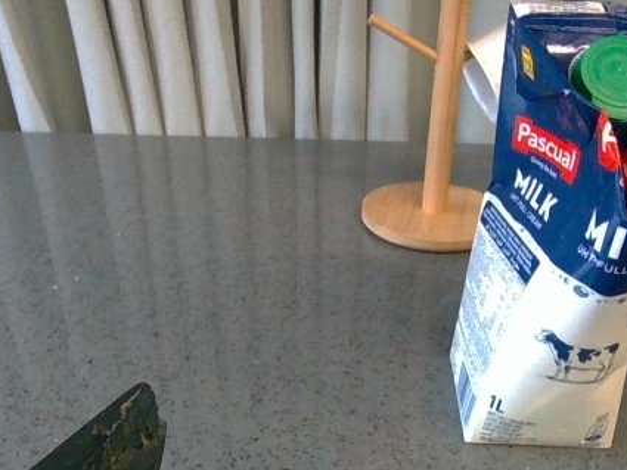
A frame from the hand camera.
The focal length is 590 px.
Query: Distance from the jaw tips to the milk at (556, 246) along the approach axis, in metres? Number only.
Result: 0.132
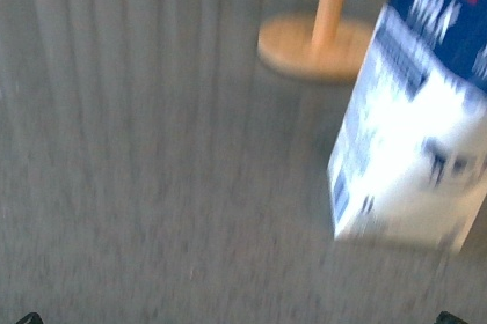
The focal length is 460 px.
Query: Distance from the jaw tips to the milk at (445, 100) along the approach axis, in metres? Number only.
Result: 0.117
